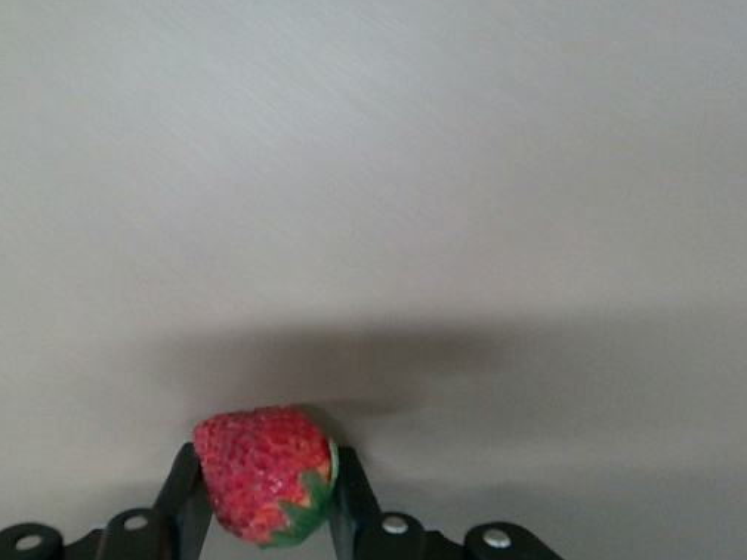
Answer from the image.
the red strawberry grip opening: 2.9 cm.
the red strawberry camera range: 12.4 cm.
